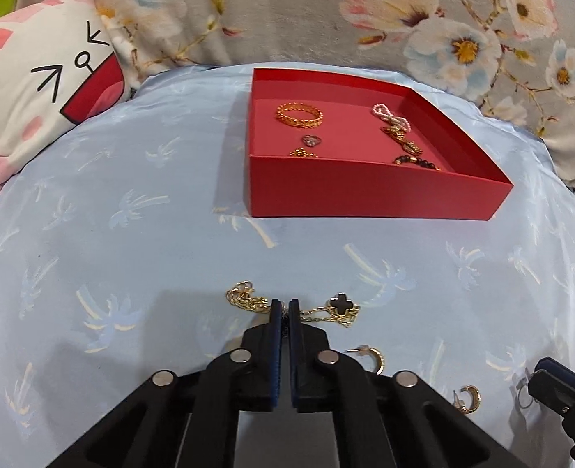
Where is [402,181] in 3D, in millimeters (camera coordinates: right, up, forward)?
(78, 36, 157)

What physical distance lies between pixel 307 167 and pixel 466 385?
164 mm

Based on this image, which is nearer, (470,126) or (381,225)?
(381,225)

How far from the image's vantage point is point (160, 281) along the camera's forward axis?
133 millimetres

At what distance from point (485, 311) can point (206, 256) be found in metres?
0.20

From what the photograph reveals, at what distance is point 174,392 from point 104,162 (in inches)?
10.05

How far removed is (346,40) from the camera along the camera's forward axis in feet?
1.18

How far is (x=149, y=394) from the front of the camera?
55 mm

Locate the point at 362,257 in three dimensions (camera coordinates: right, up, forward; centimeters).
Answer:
(4.9, -1.5, 15.8)

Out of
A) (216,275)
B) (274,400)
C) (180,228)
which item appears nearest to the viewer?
(274,400)

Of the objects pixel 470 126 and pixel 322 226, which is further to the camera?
pixel 470 126

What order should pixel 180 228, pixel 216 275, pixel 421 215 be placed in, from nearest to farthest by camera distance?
pixel 216 275 < pixel 180 228 < pixel 421 215

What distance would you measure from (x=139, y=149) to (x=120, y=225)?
0.12 m

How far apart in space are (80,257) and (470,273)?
0.953ft

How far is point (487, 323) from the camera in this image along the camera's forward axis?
127mm

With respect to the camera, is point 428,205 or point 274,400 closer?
point 274,400

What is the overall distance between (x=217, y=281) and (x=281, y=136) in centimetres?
17.6

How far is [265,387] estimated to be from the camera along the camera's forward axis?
0.07m

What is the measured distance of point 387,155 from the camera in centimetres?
25.1

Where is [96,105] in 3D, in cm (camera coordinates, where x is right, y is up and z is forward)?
(-34.8, 23.9, 31.8)

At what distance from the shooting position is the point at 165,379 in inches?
2.47

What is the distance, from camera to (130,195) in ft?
0.59

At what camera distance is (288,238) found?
16.3cm
